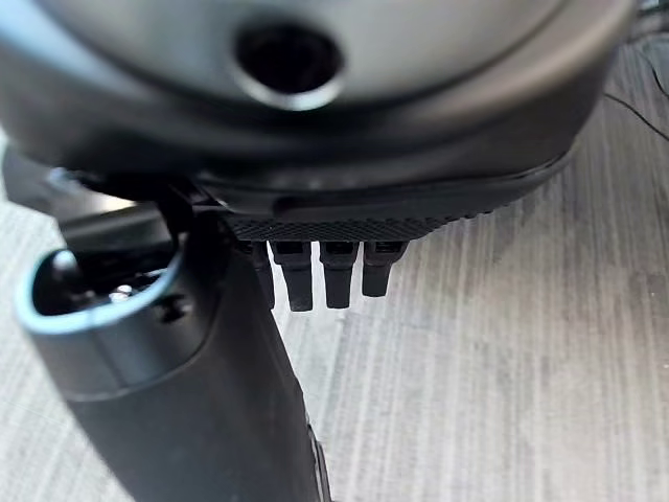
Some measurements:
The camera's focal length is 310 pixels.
point (234, 290) depth estimate	6.7 centimeters
depth of point (208, 417)	6.1 centimeters
deeper of point (291, 405) and point (373, 121)	point (291, 405)
